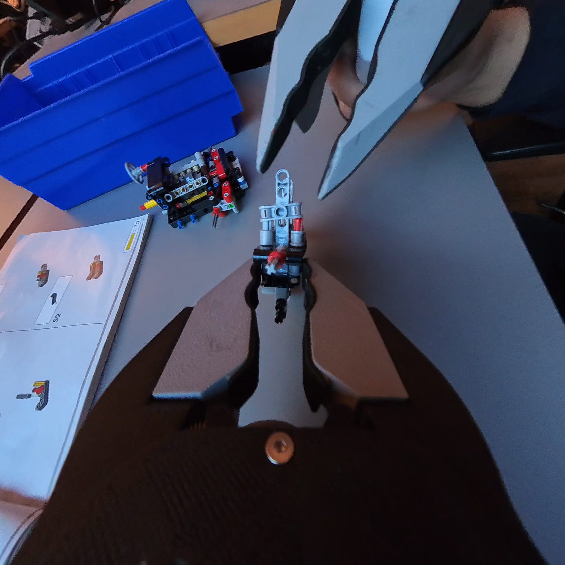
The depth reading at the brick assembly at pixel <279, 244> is 13.3 cm.
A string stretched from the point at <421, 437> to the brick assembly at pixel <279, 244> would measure 10.2 cm.
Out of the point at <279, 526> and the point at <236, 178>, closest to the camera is the point at <279, 526>.
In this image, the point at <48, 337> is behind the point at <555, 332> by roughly 8.2 cm.
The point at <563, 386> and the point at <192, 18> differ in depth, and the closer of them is the point at <563, 386>.
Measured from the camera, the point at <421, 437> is 5.5 cm away.
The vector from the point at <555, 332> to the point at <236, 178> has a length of 27.6 cm.
